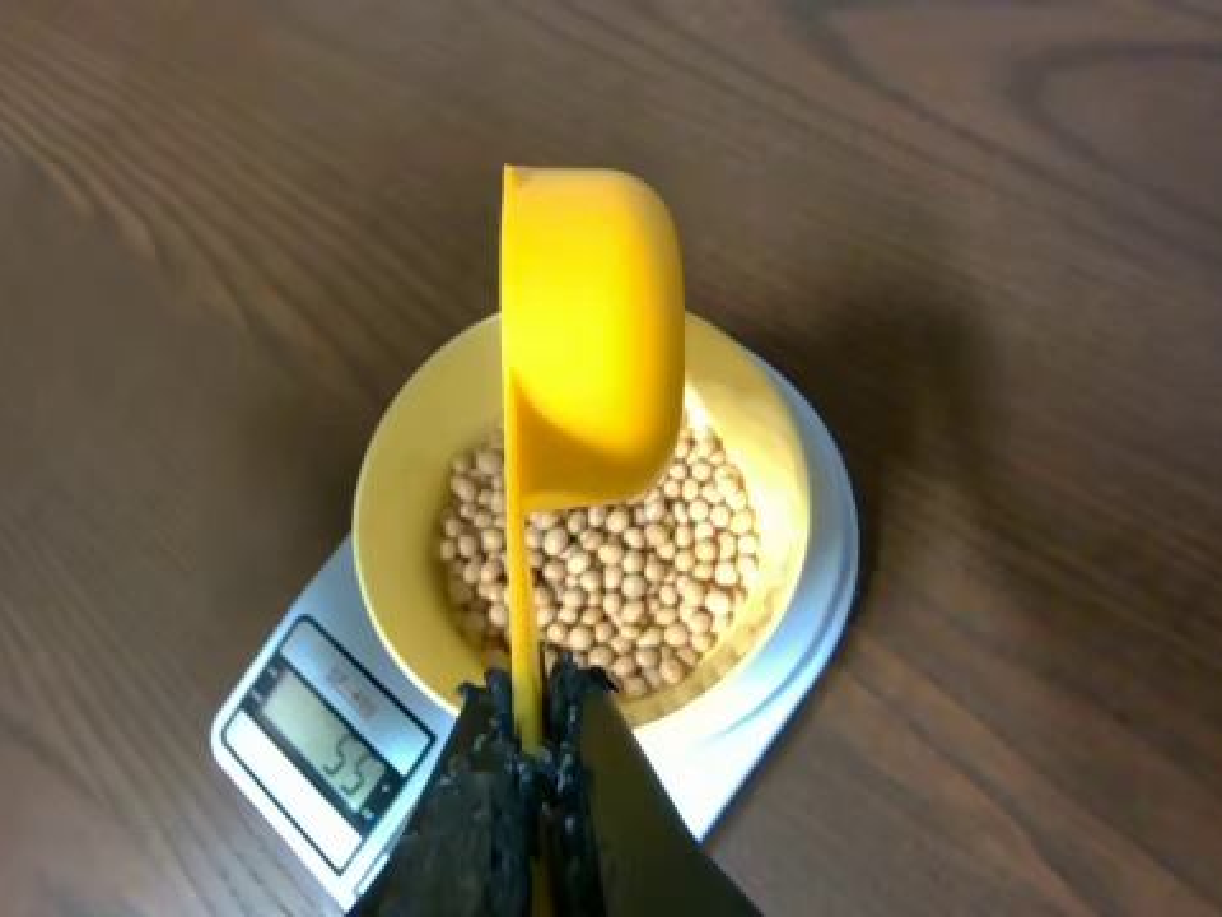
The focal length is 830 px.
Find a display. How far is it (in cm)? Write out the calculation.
Position in the image: (322, 737)
Endpoints: (272, 691), (370, 789)
Span in pixels = sqrt((370 - 272)^2 + (789 - 691)^2) = 139 px
True span ≈ 4.9 cm
Depth = focal length * true span / span in pixels = 830 * 4.9 / 139 = 29.3 cm
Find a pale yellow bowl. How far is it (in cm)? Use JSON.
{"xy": [439, 419], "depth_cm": 24.6}
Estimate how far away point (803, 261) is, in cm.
30.6
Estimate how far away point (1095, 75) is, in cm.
29.9
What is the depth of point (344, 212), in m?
0.38
